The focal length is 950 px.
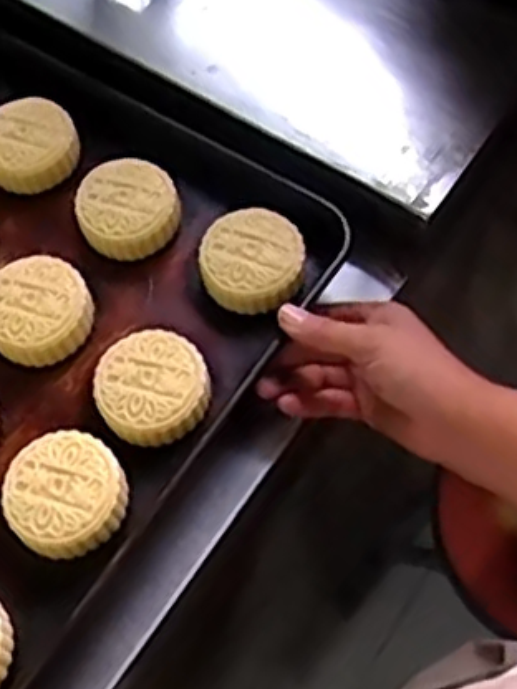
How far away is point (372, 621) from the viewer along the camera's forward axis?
1.352 meters

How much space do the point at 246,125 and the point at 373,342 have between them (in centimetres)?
20.0

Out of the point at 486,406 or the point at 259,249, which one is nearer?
the point at 486,406

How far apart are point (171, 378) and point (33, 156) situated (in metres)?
0.199

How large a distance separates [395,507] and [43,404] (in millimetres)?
544

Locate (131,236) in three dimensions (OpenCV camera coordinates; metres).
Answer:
(-0.082, -0.070, 0.611)

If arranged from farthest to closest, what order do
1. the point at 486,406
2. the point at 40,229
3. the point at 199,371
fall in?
the point at 40,229 > the point at 199,371 > the point at 486,406

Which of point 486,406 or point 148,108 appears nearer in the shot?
point 486,406

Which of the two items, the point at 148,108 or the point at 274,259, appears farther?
the point at 148,108

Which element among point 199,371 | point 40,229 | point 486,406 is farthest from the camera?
point 40,229

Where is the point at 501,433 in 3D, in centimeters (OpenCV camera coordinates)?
(12.9, 4.7, 50.1)

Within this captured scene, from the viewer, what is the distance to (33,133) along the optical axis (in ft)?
2.136

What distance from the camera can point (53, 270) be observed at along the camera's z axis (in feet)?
1.963

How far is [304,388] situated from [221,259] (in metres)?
0.096

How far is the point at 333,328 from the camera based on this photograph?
0.544 metres

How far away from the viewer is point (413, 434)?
538 mm

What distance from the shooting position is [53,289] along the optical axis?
1.934 feet

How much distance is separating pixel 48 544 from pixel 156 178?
244mm

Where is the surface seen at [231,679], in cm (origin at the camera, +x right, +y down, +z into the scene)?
(-3.7, 45.9, 132.3)

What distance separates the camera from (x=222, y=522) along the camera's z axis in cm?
57.6

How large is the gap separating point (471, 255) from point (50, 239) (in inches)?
22.06

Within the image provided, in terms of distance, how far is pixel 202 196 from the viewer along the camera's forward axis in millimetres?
653

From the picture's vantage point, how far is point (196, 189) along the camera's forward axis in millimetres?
655
